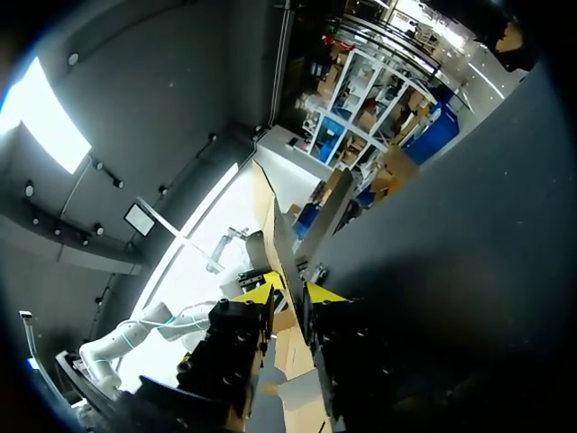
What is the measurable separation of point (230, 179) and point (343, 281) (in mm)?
3656

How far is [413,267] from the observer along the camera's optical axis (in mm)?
214

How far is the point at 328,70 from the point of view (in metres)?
1.870

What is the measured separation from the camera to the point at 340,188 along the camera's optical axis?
7.275 ft

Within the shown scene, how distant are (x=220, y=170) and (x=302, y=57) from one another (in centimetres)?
304.0

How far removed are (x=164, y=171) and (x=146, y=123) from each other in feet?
3.727

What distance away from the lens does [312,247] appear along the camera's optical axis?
6.328 ft

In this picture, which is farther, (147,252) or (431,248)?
(147,252)

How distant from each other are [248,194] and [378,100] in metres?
2.880

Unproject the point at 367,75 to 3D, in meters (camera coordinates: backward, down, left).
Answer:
(-1.843, -1.864, -1.016)

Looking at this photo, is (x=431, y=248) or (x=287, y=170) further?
(x=287, y=170)

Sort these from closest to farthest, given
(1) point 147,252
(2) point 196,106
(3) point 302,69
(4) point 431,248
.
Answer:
(4) point 431,248 → (2) point 196,106 → (1) point 147,252 → (3) point 302,69

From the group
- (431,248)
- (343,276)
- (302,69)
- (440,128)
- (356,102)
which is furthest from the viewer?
(302,69)

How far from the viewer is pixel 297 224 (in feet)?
7.806

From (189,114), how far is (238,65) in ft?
3.918

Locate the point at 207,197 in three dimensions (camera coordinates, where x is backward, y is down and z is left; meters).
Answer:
(-3.197, -0.351, 1.491)

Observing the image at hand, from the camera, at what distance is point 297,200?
3.814m

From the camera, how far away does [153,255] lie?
2.936 metres

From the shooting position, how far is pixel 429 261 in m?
0.188

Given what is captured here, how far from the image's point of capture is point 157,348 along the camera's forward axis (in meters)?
2.249

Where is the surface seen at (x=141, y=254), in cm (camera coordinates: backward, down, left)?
(-287.8, 76.1, 295.4)

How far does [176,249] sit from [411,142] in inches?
160.81

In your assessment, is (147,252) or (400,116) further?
(147,252)
